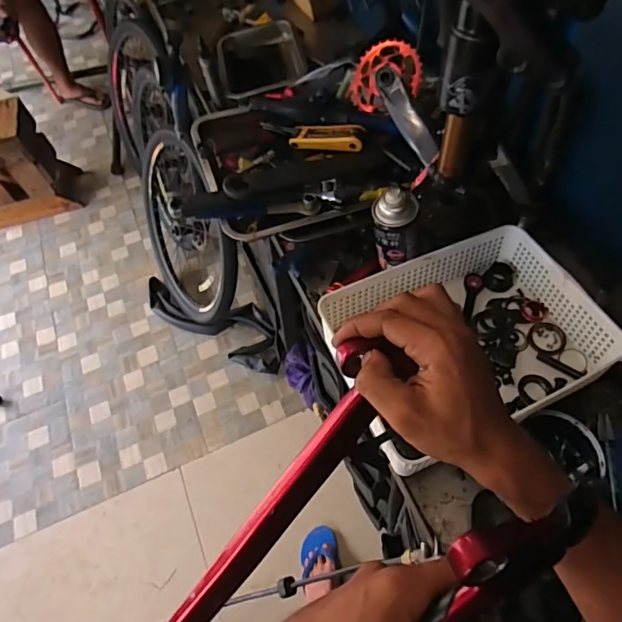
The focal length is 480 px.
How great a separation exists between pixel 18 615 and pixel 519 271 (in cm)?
157.5

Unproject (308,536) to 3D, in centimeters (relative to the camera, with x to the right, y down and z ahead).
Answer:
(-0.3, 64.0, 135.6)

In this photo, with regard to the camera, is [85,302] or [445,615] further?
[85,302]

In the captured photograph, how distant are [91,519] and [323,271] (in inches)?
47.39

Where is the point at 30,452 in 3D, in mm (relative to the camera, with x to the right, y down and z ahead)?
(-919, 468, 1632)

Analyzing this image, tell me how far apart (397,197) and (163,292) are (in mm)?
1444

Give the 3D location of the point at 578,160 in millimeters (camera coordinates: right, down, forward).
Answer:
(382, -214, 664)

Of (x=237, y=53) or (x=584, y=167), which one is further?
(x=237, y=53)

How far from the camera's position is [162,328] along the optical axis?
1836mm

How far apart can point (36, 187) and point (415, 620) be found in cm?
232.3

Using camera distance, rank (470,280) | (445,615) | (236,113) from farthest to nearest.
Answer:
(236,113) > (470,280) > (445,615)

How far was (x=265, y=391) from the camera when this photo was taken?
1.640 meters

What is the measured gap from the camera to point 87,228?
2163mm

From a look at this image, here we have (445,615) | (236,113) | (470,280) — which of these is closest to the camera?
(445,615)

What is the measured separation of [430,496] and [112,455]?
4.288 ft

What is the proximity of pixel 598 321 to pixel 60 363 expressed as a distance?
1.766m

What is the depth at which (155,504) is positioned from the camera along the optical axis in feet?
4.886

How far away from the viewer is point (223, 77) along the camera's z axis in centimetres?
106.8

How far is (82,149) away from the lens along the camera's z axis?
2551 mm

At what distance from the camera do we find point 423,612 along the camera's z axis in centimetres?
25.4

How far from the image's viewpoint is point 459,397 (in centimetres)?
29.5

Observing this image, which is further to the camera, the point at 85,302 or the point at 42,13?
the point at 42,13

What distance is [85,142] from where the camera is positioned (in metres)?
2.561
